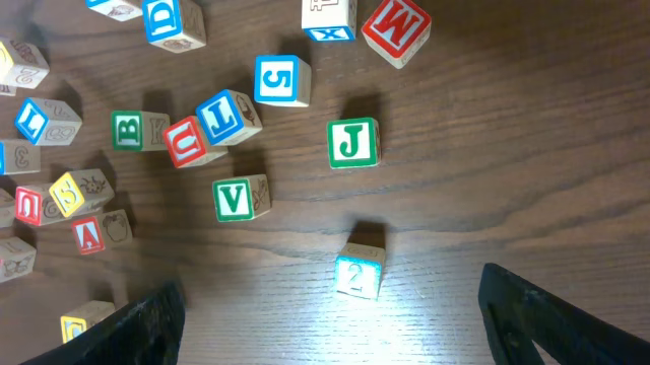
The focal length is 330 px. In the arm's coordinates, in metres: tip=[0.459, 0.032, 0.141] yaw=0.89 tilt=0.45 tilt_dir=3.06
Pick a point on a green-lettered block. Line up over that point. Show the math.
Green-lettered block: at (352, 133)
Going straight down, the gripper lands at: (377, 217)
Error right in the picture ≈ -0.012 m
Error up in the picture ≈ 0.058 m
Picture right, in the arm's axes = (cos(yaw), sin(yaw)) = (cos(0.89), sin(0.89)) = (0.629, 0.777)
Picture up, in the arm's axes = (-sin(yaw), cos(yaw)) = (-0.777, 0.629)
Move = error right × picture right + error up × picture up = -0.012 × (0.629, 0.777) + 0.058 × (-0.777, 0.629) = (-0.053, 0.027) m
Target = tip + move = (0.459, 0.032) + (-0.053, 0.027) = (0.406, 0.059) m
Length of the move = √((-0.053)² + 0.027²) = 0.059 m
Already lined up (within 0.02 m)? 0.059 ≥ 0.02, so no
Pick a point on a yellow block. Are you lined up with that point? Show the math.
Yellow block: at (66, 194)
Going straight down, the gripper lands at: (377, 217)
Error right in the picture ≈ -0.255 m
Error up in the picture ≈ 0.012 m
Picture right, in the arm's axes = (cos(yaw), sin(yaw)) = (cos(0.89), sin(0.89)) = (0.629, 0.777)
Picture up, in the arm's axes = (-sin(yaw), cos(yaw)) = (-0.777, 0.629)
Move = error right × picture right + error up × picture up = -0.255 × (0.629, 0.777) + 0.012 × (-0.777, 0.629) = (-0.170, -0.191) m
Target = tip + move = (0.459, 0.032) + (-0.170, -0.191) = (0.289, -0.159) m
Length of the move = √((-0.170)² + (-0.191)²) = 0.256 m
Lined up (within 0.02 m)? 0.256 ≥ 0.02, so no
